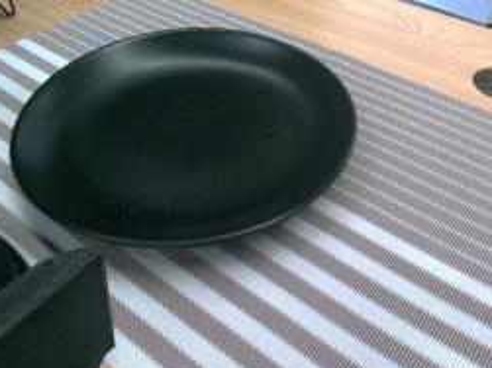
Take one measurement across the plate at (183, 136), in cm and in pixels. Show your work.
Real size ~ 20.5 cm
Edge pixels: (12, 138), (353, 138)
Size in pixels = 353 - 12 = 341 px
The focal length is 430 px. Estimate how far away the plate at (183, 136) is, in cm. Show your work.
Distance = focal length * real size / size in pixels = 430 * 20.5 / 341 = 25.9 cm
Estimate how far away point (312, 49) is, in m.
0.370
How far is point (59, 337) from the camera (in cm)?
6.9
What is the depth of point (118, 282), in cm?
22.5
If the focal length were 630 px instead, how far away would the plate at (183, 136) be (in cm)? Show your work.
Distance = focal length * real size / size in pixels = 630 * 20.5 / 341 = 37.9 cm
